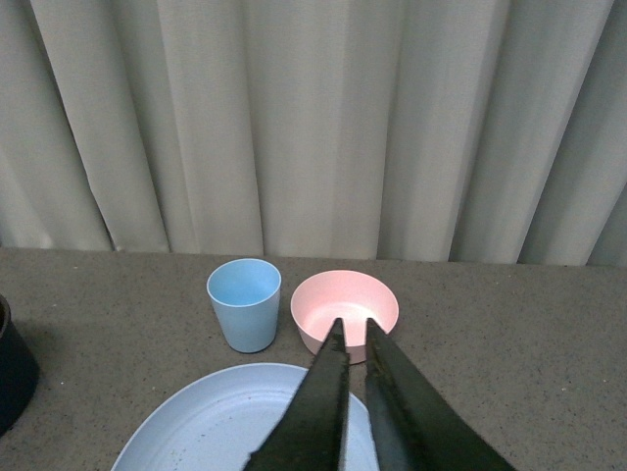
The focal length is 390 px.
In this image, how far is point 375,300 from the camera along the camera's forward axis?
46.8cm

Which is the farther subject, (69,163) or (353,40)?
(69,163)

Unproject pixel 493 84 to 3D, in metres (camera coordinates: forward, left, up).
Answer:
(0.477, -0.221, 0.191)

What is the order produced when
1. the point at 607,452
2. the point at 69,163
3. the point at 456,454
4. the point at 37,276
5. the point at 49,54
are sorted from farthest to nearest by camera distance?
the point at 37,276 > the point at 69,163 > the point at 49,54 > the point at 607,452 > the point at 456,454

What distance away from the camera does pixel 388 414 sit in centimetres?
7.5

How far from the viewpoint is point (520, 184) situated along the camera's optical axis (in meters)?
0.517

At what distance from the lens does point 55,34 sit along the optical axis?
0.397 m

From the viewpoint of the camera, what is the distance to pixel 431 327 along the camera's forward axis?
467 mm

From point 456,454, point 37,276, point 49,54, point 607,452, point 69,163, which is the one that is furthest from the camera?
point 37,276

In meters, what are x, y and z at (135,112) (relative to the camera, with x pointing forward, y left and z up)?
(0.490, 0.226, 0.162)

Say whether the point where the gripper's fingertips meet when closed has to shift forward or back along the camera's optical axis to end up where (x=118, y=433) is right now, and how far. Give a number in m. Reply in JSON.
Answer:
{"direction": "forward", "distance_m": 0.254}

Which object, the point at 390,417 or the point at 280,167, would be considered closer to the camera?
the point at 390,417

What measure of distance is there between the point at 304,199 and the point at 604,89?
1.277 ft

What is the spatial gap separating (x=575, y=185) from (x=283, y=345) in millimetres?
444

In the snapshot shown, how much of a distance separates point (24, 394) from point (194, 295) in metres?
0.199

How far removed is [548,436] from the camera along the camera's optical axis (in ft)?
1.164

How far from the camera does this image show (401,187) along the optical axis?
547 mm

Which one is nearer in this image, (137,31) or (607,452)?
(607,452)

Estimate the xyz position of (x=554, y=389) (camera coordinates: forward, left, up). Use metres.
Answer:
(0.397, -0.247, -0.153)

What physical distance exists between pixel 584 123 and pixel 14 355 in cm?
68.8

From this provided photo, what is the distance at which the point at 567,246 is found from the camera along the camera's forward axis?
56.9 centimetres

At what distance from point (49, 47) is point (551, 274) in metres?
0.686

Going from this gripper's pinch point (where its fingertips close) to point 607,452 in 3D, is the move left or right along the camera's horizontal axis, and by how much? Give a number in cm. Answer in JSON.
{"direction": "right", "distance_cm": 25.2}

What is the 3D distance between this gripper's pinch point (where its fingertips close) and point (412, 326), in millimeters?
393

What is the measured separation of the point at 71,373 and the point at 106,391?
0.171 ft

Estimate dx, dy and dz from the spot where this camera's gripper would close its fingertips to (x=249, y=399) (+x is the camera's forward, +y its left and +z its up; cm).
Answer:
(27.1, 7.0, -13.0)

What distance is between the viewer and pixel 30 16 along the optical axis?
1.403 feet
